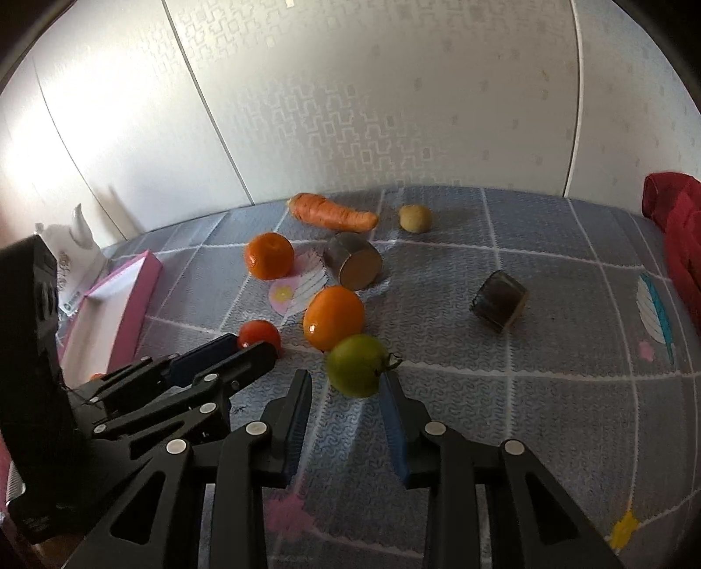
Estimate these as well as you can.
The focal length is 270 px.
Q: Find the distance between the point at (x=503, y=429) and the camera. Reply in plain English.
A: 115 mm, roughly.
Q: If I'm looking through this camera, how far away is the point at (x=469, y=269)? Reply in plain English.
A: 184 mm.
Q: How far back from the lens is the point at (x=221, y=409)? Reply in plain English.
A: That's 93 mm.
